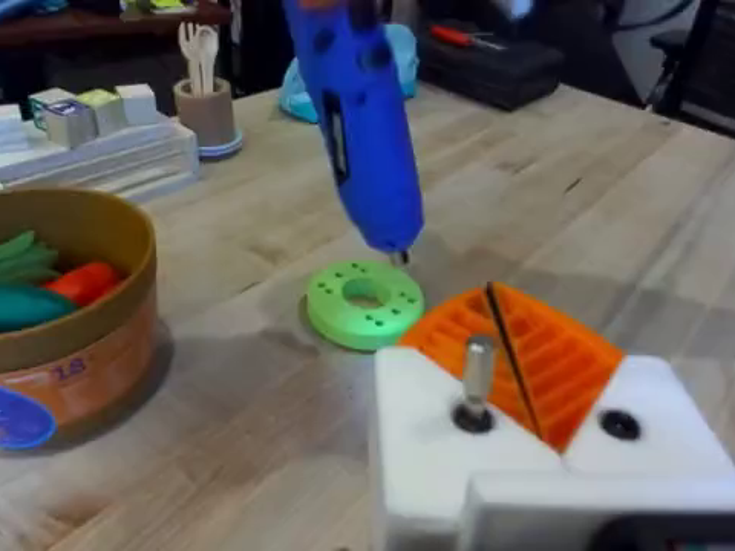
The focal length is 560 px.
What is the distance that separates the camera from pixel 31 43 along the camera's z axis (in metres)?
1.218

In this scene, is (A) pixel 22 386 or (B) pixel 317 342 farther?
(B) pixel 317 342

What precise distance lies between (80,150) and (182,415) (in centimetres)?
28.2

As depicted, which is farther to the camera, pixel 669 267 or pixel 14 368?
pixel 669 267

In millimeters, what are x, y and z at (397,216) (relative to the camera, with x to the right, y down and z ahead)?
(16, -32, 303)

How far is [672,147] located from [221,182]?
0.605m

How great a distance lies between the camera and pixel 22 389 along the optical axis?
0.264m

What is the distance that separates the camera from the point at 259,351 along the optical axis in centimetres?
38.6

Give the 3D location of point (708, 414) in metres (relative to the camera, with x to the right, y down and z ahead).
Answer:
(0.233, 0.095, 0.389)

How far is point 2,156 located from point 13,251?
6.95 inches

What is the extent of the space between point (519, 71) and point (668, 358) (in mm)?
495

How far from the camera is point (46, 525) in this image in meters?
0.274

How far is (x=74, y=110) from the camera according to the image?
473 mm

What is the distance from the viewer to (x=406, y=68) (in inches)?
30.61

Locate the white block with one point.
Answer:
(536, 461)

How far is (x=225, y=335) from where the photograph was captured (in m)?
0.394

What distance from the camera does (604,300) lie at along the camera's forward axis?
0.478m

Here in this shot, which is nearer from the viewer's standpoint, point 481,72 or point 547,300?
point 547,300
